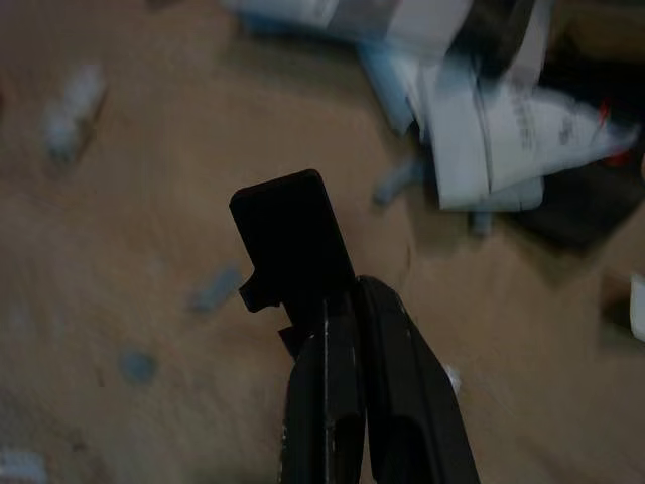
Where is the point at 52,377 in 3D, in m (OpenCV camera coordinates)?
(-0.153, 0.079, 0.230)

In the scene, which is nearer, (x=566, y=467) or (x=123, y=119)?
(x=566, y=467)

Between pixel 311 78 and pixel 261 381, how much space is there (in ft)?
0.76

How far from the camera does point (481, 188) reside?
0.764 feet

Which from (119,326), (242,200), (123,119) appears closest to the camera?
(242,200)

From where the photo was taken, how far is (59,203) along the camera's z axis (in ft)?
0.94

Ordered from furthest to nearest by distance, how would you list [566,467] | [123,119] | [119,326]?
1. [123,119]
2. [119,326]
3. [566,467]

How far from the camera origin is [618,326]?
218 millimetres

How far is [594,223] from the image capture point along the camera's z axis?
0.23m

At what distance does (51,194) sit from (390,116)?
24.7cm

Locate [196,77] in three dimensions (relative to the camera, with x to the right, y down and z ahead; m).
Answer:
(-0.105, -0.133, 0.339)

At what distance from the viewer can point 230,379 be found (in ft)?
0.72

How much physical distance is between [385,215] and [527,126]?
0.326ft

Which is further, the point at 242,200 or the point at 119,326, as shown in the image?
the point at 119,326

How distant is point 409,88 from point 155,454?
0.27 meters

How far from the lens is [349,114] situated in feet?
1.00

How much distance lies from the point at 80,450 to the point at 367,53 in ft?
1.00

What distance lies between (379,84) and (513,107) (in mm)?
93

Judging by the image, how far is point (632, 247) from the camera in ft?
0.78

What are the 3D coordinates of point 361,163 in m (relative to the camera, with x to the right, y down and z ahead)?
(0.027, -0.051, 0.281)

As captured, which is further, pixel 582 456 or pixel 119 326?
pixel 119 326

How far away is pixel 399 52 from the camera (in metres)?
0.29

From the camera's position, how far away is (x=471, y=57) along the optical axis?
10.74 inches
